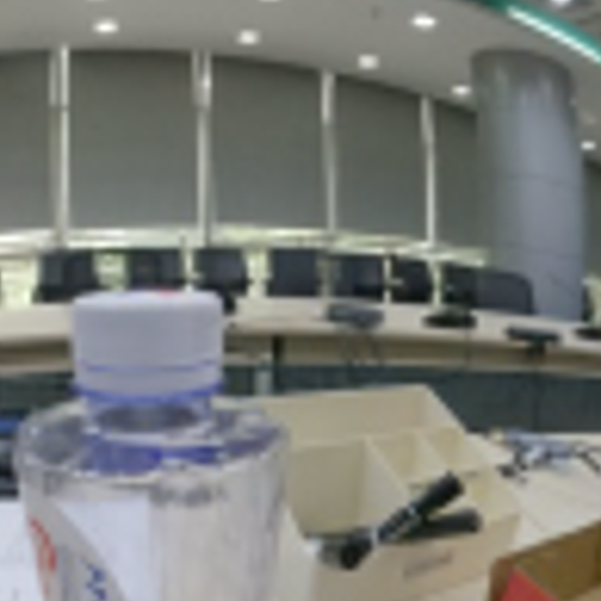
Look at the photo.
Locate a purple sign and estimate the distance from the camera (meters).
I can't see the purple sign here.

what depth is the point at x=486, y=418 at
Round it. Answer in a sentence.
It's about 3.0 meters away.

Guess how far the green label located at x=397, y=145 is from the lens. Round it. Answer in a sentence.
I don't see the green label anywhere in the frame.

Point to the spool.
I don't see any spool in this image.

